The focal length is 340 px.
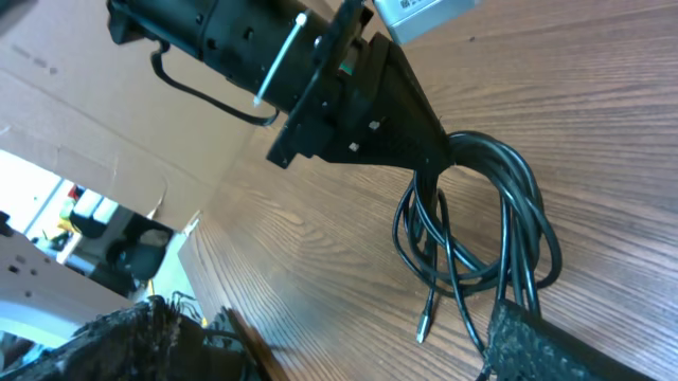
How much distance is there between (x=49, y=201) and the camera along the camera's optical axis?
11.487 feet

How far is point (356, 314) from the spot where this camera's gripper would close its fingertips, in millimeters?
350

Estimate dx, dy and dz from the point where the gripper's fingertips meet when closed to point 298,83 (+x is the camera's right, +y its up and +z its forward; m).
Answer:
(-0.019, 0.089, 0.081)

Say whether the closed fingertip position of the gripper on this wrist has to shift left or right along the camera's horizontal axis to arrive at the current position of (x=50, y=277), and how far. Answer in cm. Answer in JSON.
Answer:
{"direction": "left", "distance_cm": 25.4}

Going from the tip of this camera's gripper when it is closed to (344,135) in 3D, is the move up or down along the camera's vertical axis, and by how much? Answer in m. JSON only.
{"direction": "up", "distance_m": 0.065}

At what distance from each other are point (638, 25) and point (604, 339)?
1.048 feet

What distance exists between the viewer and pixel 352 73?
6.34 inches

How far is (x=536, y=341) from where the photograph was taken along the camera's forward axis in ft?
0.240

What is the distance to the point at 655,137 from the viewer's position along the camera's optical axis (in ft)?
0.966

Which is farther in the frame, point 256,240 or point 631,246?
point 256,240

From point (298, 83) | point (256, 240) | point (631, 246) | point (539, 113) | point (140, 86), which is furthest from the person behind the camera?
point (140, 86)

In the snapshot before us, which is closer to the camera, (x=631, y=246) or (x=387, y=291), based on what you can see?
(x=631, y=246)

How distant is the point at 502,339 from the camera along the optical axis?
0.088 m

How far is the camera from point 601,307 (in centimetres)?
26.4

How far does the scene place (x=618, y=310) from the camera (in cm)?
25.7

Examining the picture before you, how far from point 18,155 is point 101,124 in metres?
0.165

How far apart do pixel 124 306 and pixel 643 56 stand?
1.899 feet

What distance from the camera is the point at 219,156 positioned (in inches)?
38.41

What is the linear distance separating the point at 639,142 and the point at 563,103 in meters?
0.088

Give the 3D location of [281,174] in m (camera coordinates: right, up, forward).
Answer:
(-0.118, 0.032, 0.741)

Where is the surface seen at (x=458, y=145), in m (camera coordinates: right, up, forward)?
(0.075, 0.027, 0.211)

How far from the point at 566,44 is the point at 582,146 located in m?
0.150

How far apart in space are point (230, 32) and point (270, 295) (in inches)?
18.49

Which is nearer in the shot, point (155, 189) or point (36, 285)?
point (36, 285)

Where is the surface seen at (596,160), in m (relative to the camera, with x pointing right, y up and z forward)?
(0.244, 0.027, 0.318)

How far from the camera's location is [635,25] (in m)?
0.356

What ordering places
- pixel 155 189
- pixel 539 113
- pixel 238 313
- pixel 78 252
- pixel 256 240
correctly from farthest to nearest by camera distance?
1. pixel 78 252
2. pixel 155 189
3. pixel 256 240
4. pixel 238 313
5. pixel 539 113
